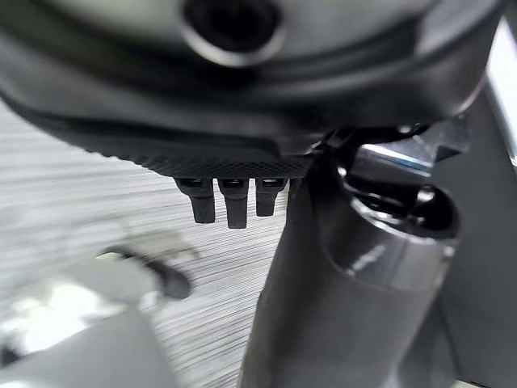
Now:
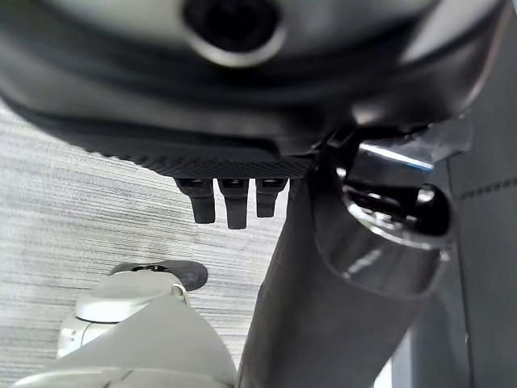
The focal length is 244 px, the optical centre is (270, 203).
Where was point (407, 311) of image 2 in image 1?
on the gripper
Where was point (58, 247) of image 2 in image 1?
out of view
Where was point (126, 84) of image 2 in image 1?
on the gripper
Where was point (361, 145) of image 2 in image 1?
moved
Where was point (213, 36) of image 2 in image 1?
on the gripper
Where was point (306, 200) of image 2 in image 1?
on the gripper
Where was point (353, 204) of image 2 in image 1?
moved
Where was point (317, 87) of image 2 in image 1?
on the gripper
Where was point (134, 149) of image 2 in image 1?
on the gripper
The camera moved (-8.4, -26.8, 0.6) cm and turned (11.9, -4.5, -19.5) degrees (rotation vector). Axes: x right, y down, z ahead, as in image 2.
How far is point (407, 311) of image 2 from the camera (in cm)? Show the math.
In image 1: it moves with the camera, so can't triangulate
Estimated depth ≈ 7.7 cm
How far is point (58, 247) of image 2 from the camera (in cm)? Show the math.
In image 1: out of view, so can't triangulate
Estimated depth ≈ 48.8 cm
